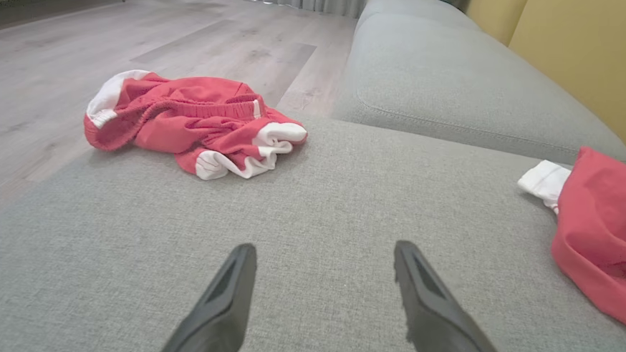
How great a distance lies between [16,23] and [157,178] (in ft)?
7.72

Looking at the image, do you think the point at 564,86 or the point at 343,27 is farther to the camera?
the point at 343,27

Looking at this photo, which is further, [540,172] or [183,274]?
[540,172]

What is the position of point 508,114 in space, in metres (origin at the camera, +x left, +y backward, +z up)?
(-0.348, -0.630, 0.110)

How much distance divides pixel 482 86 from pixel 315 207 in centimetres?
57.3

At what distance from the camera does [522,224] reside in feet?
0.94

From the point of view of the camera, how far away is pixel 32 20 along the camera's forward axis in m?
2.03

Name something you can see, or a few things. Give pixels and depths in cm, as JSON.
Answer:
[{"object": "jersey", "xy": [617, 257], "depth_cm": 22.1}]

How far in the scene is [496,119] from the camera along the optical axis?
0.62m

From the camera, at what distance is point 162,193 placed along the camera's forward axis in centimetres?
27.8

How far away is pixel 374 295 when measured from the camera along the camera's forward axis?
0.687 ft

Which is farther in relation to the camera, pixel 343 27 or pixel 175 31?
pixel 343 27

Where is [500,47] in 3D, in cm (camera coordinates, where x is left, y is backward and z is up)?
(-61.1, -117.3, 41.8)

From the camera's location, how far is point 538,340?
7.54 inches

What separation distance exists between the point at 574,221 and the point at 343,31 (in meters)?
2.91

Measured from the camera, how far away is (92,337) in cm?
17.4

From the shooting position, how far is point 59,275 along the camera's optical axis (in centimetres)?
20.5

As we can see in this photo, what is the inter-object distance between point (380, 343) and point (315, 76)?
1743mm
